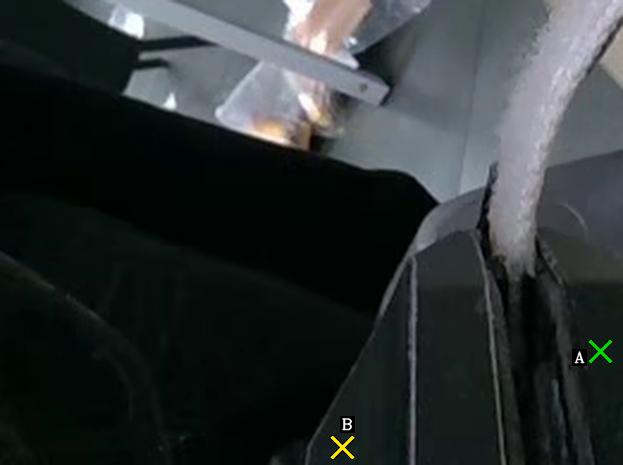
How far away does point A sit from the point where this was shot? 2.7 inches
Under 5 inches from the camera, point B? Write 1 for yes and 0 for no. 1
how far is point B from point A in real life 0.8 inches
